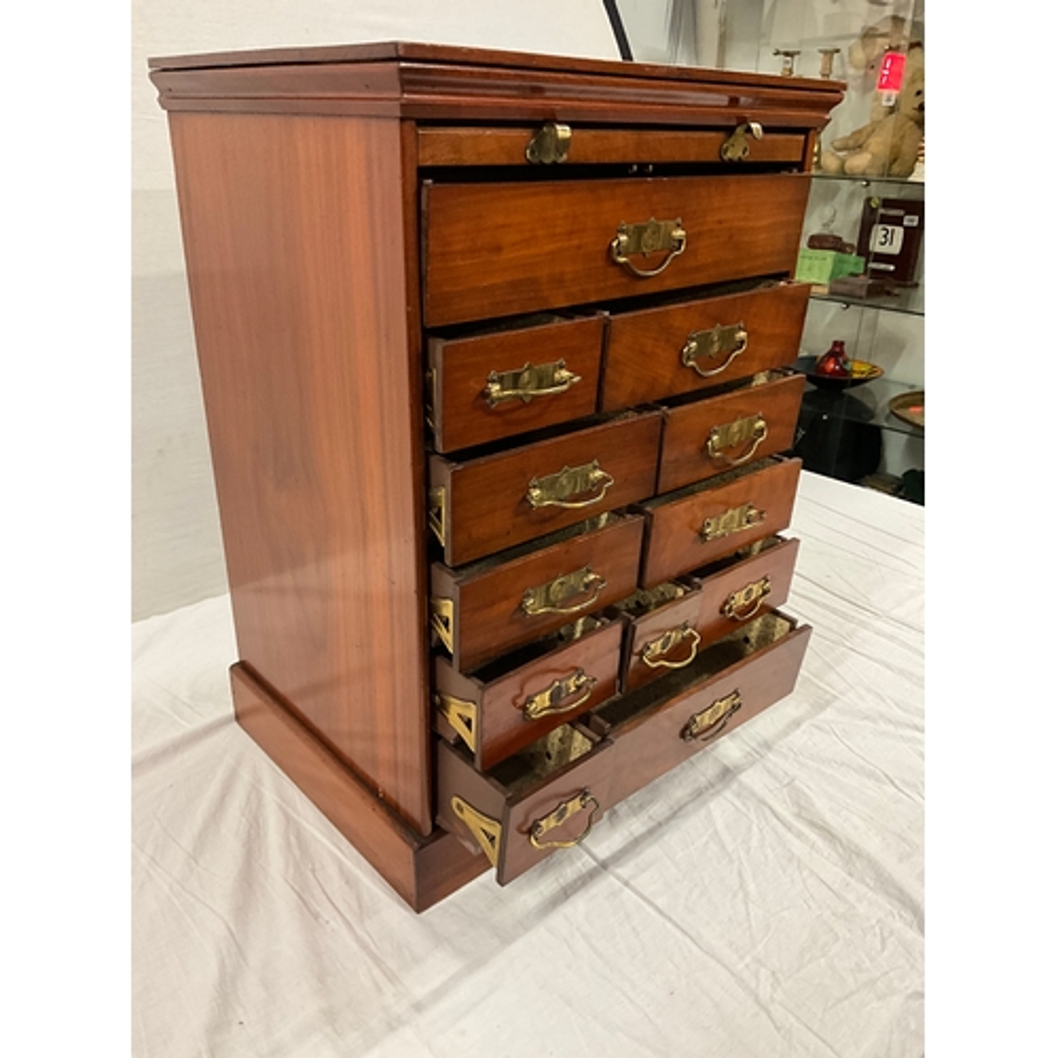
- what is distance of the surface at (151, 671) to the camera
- The surface at (151, 671) sits about 1.339 meters away.
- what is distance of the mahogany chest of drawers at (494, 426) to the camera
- The mahogany chest of drawers at (494, 426) sits about 0.981 meters away.
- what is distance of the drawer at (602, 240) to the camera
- The drawer at (602, 240) sits about 1.006 meters away.
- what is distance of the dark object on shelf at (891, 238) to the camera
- The dark object on shelf at (891, 238) sits about 1.898 meters away.
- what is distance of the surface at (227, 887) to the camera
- The surface at (227, 887) sits about 1.115 meters away.
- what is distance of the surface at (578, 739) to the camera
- The surface at (578, 739) sits about 1.117 meters away.
